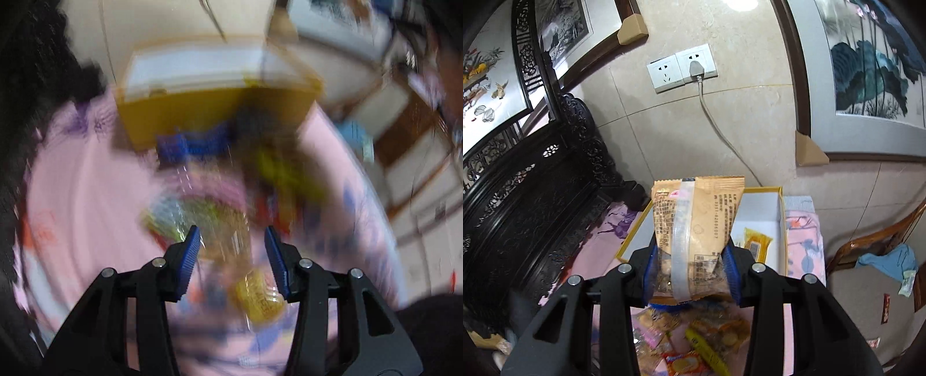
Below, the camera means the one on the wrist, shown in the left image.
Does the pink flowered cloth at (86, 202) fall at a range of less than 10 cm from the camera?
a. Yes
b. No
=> b. No
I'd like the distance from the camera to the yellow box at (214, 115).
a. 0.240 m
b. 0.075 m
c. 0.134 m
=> a. 0.240 m
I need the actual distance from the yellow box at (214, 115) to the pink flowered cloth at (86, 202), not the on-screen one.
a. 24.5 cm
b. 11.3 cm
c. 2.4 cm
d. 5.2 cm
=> a. 24.5 cm
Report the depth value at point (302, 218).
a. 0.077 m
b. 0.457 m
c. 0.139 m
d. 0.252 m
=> d. 0.252 m
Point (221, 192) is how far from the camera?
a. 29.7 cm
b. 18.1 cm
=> b. 18.1 cm
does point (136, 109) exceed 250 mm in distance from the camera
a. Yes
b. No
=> b. No
